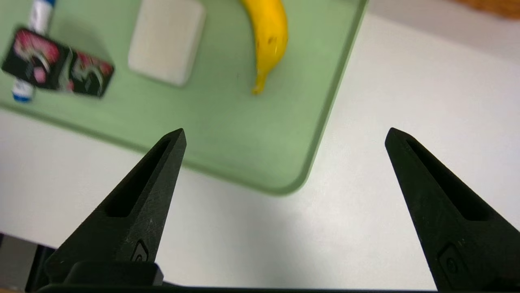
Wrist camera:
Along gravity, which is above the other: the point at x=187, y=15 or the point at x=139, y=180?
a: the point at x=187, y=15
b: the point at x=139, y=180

b

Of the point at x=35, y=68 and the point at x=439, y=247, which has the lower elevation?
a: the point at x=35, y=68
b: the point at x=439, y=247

a

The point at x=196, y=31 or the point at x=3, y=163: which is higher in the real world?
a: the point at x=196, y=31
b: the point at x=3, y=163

a

